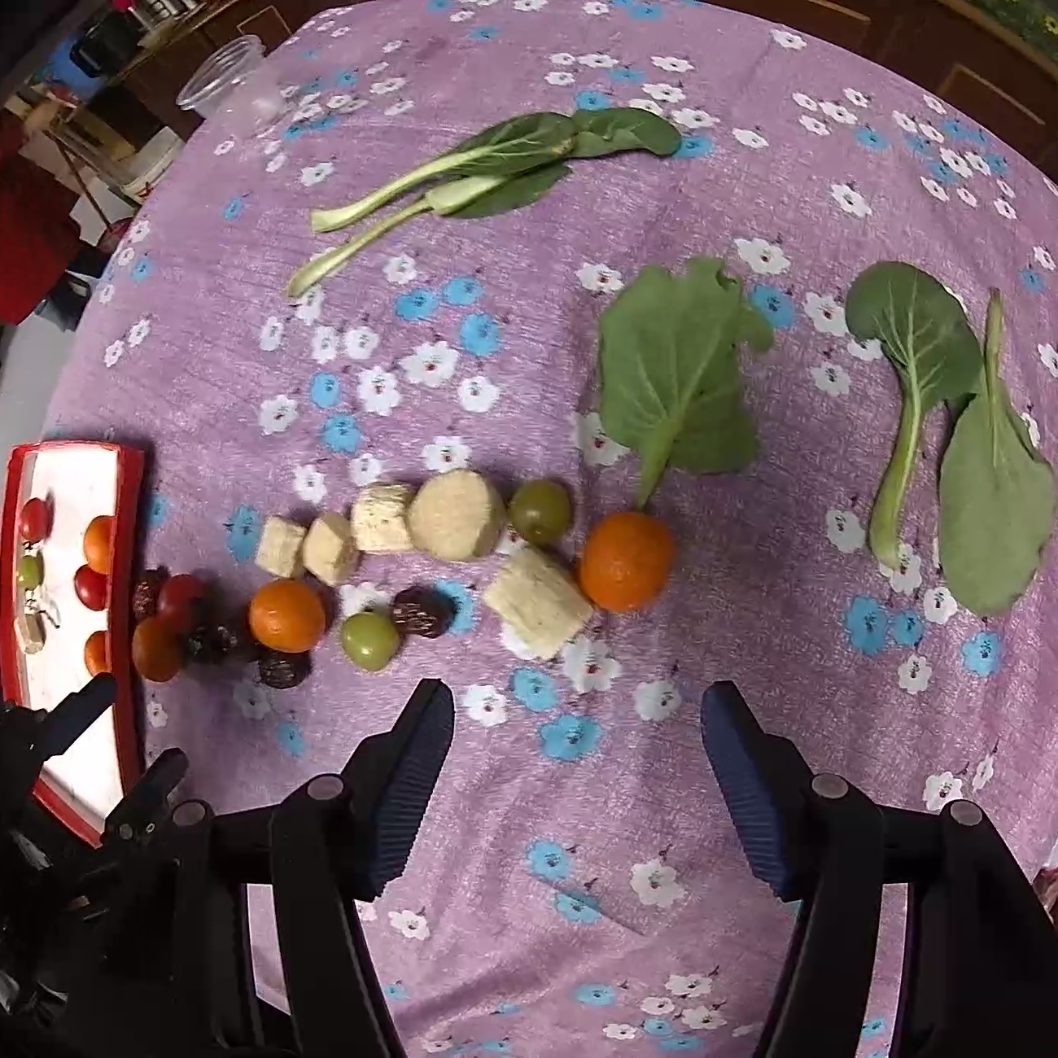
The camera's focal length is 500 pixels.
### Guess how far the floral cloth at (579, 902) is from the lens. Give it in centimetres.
20.2 centimetres

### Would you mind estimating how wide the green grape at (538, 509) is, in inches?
0.9 inches

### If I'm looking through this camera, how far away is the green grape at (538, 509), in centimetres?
18.5 centimetres

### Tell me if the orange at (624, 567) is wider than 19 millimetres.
yes

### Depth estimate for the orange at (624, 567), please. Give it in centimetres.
17.2 centimetres

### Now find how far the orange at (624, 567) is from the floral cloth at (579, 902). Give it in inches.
6.6 inches

